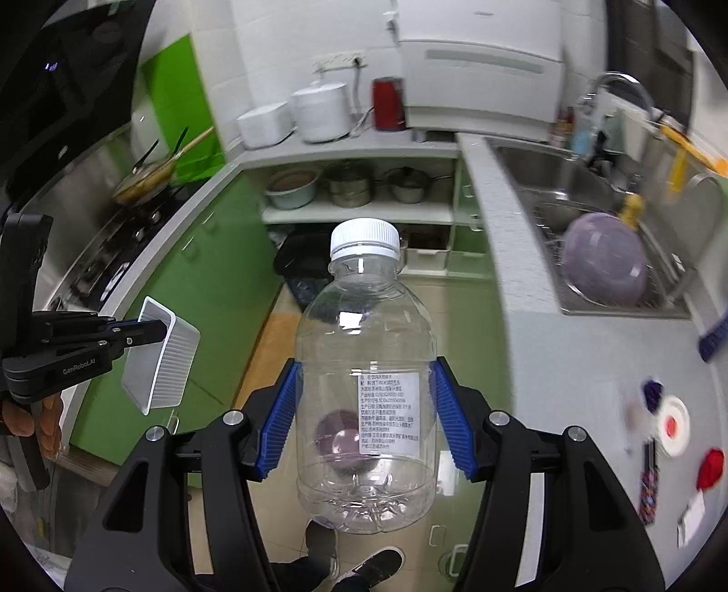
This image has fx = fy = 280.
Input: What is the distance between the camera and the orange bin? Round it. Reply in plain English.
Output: No orange bin in view, so I can't say.
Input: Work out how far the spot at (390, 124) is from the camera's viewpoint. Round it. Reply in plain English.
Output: The camera is separated from the spot at (390, 124) by 101 cm.
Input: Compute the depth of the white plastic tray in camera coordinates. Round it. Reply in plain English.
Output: The photo places the white plastic tray at a depth of 17 cm.
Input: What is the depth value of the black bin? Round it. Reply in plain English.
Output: Along the camera's viewing axis, the black bin is 114 cm out.
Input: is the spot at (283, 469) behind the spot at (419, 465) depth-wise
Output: Yes.
